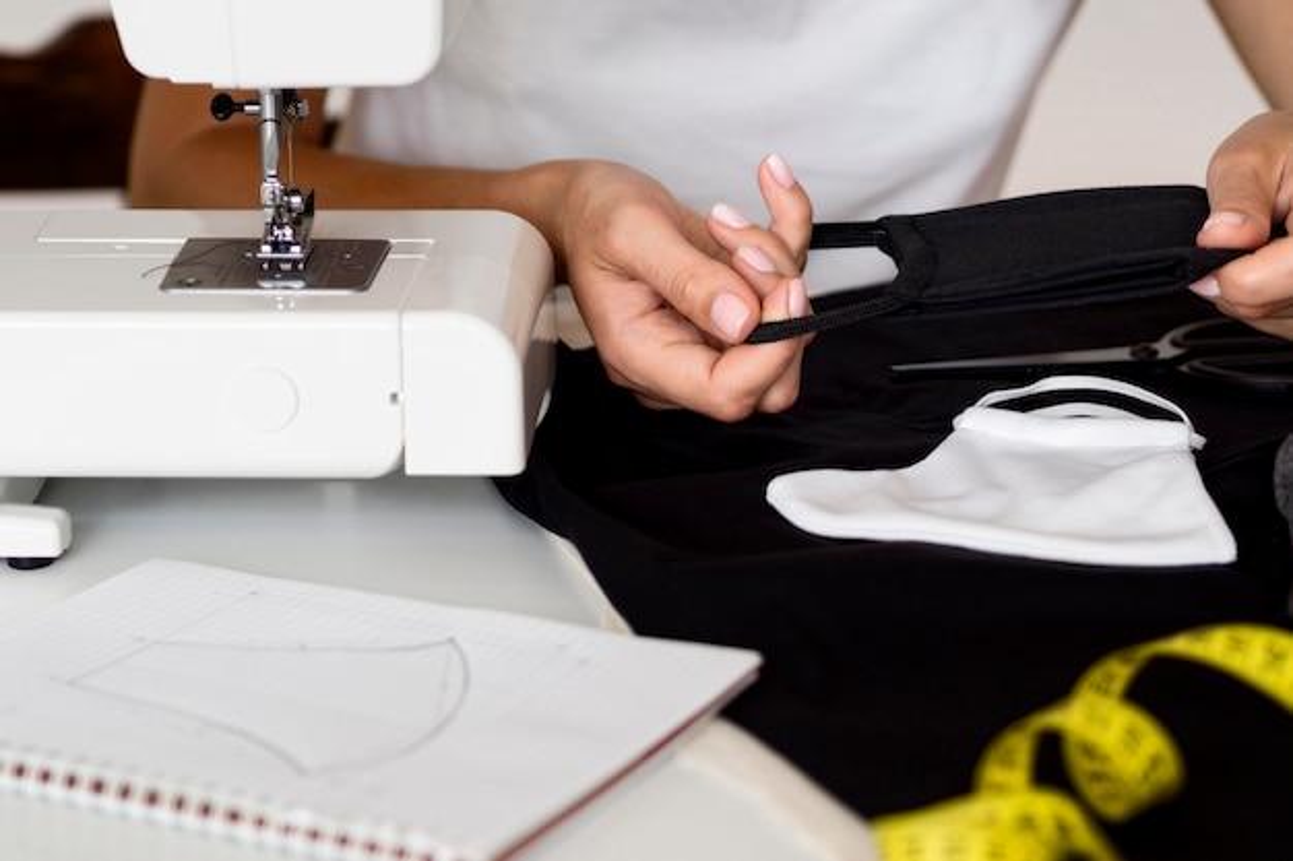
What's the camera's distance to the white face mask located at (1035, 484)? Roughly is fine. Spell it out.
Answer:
one hundred five centimetres
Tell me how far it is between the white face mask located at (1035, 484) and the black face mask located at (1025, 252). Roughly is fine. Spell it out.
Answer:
nine centimetres
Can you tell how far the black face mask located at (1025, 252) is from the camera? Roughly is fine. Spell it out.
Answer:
one hundred six centimetres
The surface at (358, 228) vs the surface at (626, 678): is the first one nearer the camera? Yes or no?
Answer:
no
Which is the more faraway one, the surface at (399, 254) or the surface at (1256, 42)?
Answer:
the surface at (1256, 42)
